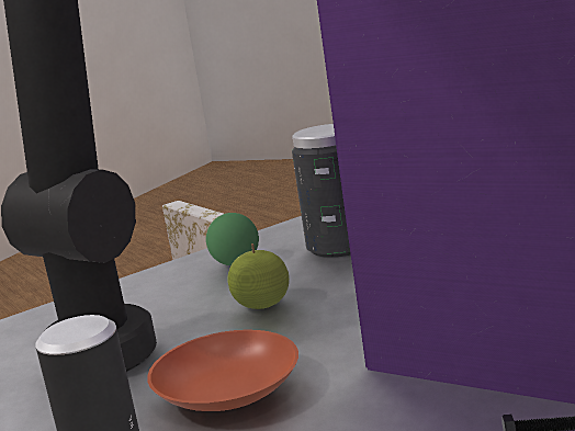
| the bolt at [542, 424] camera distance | 21.9 in |
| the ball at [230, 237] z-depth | 37.7 in |
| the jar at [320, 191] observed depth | 37.2 in |
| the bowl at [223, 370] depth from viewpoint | 28.1 in |
